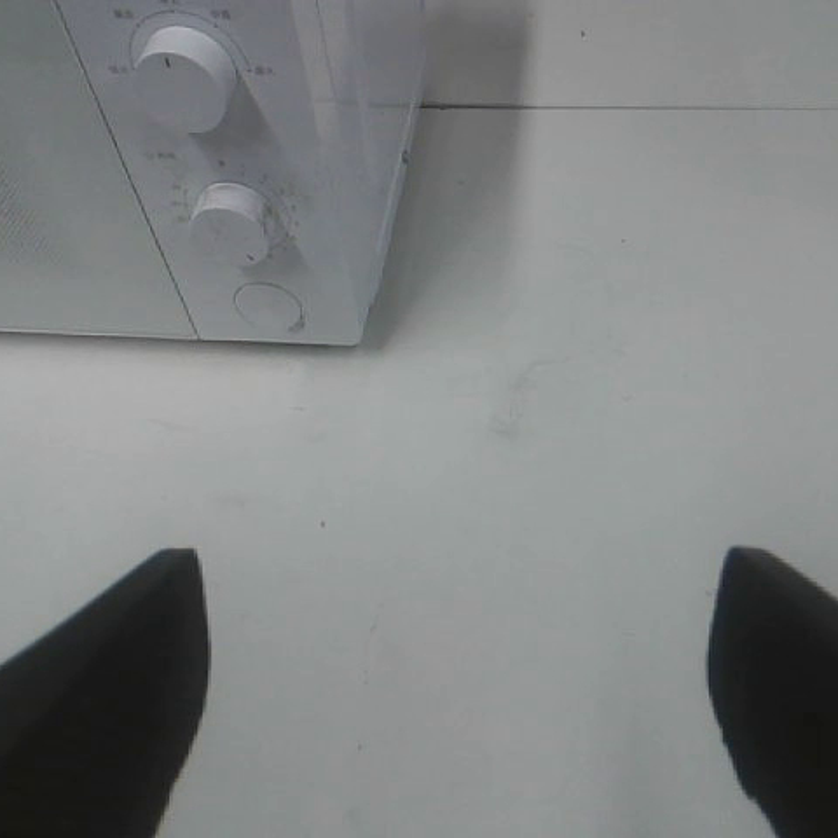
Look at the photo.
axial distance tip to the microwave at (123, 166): 30.8 centimetres.
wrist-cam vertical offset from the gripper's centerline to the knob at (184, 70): Up by 6.5 centimetres.
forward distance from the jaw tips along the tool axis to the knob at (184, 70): 25.7 centimetres.
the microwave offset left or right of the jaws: Left by 14.4 centimetres.
